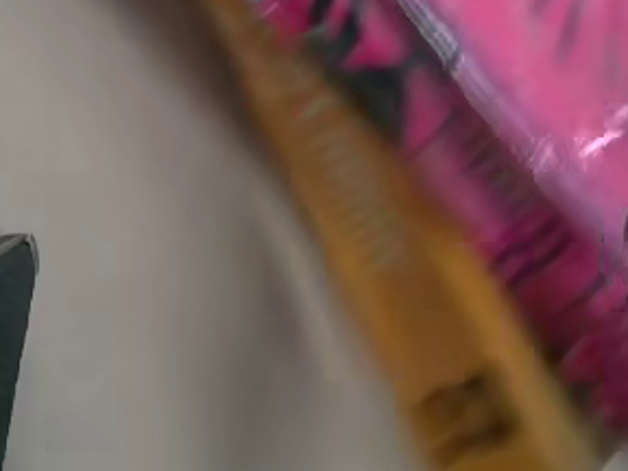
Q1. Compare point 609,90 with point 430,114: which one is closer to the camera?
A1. point 430,114

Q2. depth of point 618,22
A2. 18.1 cm

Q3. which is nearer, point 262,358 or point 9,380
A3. point 9,380

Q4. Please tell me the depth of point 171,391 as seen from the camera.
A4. 12.0 cm

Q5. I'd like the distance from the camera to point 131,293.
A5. 12.2 cm

